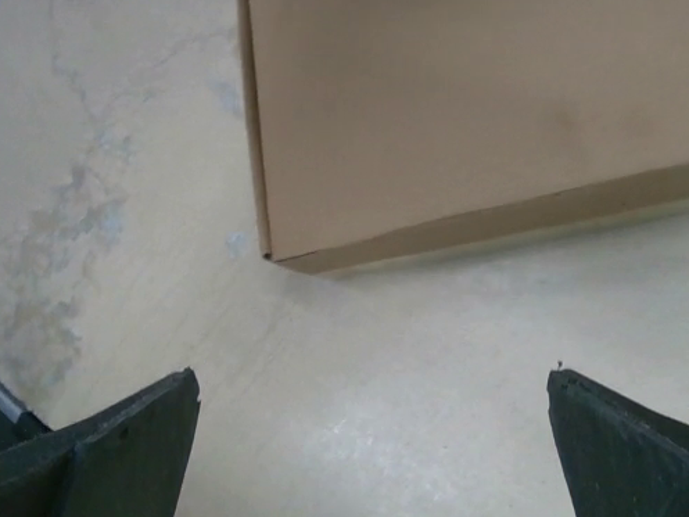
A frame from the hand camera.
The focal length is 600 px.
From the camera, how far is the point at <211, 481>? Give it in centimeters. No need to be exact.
around 36 cm

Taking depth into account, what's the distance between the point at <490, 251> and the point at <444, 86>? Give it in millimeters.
around 88 mm

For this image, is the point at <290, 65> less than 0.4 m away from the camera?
yep

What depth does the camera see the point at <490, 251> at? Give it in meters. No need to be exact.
around 0.30 m

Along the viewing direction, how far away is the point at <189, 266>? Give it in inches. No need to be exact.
around 15 in

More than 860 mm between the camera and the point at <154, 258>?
nope

